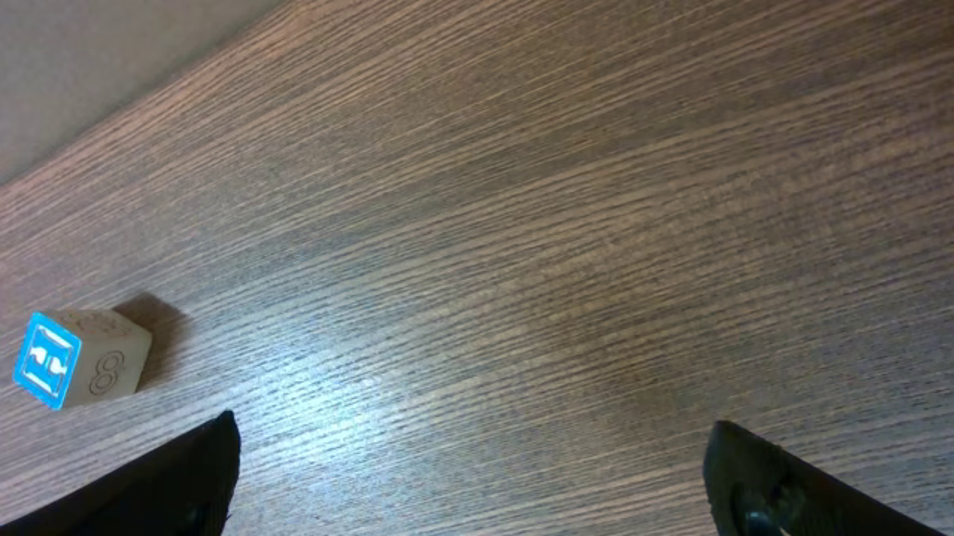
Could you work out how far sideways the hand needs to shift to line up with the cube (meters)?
left by 0.144
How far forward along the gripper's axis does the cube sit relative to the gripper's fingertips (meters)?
0.076
